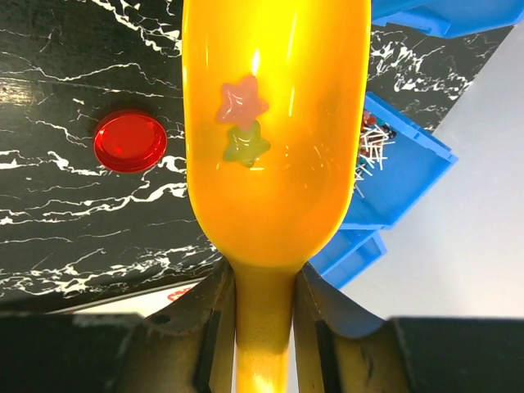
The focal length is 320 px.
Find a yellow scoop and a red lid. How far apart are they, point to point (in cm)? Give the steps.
Yellow scoop: at (275, 69), depth ~ 10.3 cm
Red lid: at (129, 138), depth ~ 30.2 cm
Offset across the image ~ 13.2 cm
Depth offset = 30.2 - 10.3 = 19.9 cm
Straight-line distance = sqrt(offset across the image**2 + depth offset**2) = sqrt(13.2**2 + 19.9**2) = 23.9 cm
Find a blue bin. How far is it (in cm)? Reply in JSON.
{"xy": [439, 18], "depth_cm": 31.9}
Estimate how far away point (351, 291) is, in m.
0.827
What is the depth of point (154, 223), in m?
0.411
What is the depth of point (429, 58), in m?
0.467
